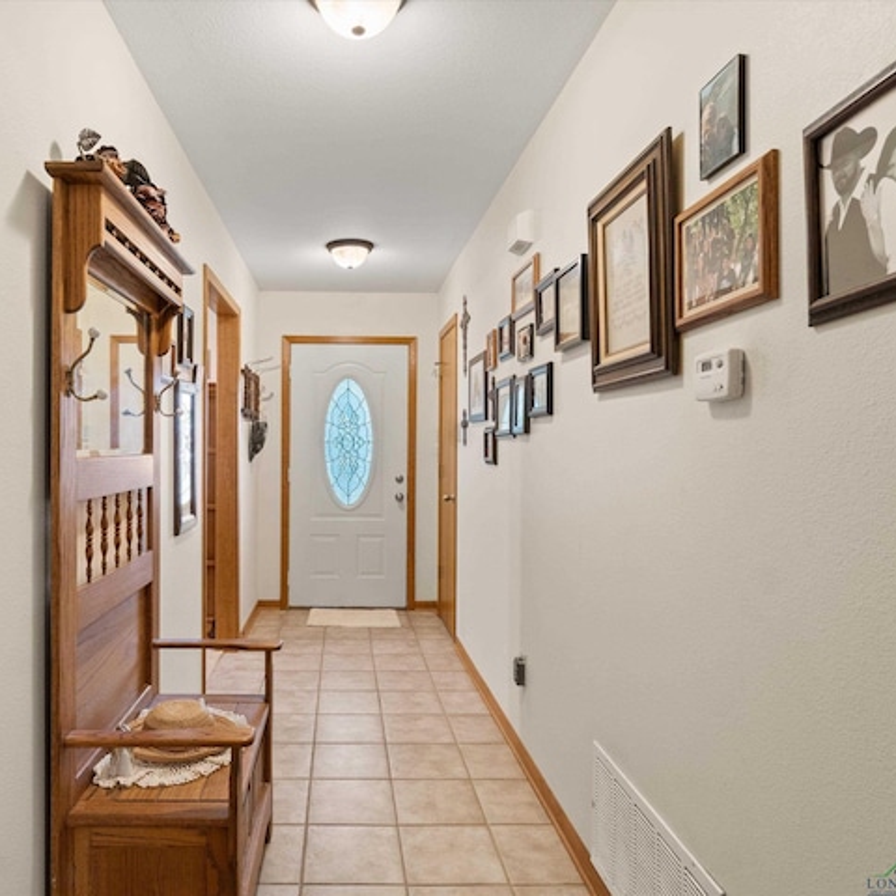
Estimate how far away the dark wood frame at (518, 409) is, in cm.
291.1
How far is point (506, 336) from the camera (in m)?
3.262
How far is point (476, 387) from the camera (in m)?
3.967
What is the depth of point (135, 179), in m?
1.839
